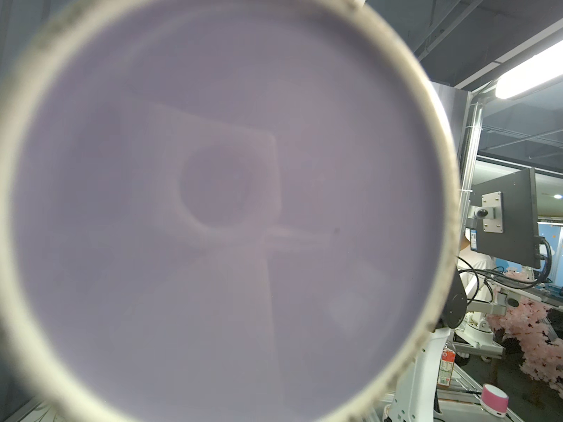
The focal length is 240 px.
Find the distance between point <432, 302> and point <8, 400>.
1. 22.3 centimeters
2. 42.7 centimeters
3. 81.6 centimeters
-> 3. 81.6 centimeters
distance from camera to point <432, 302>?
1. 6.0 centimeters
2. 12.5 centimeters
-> 1. 6.0 centimeters
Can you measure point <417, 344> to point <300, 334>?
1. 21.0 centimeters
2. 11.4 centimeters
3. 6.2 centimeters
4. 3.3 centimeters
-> 4. 3.3 centimeters
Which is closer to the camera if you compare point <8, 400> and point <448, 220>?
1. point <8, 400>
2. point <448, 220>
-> 2. point <448, 220>
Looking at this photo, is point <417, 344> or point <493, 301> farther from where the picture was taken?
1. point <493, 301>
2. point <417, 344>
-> 1. point <493, 301>
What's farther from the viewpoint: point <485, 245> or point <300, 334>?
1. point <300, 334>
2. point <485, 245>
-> 2. point <485, 245>
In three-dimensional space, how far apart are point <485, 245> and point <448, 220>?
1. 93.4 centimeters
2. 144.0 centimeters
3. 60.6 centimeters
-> 1. 93.4 centimeters
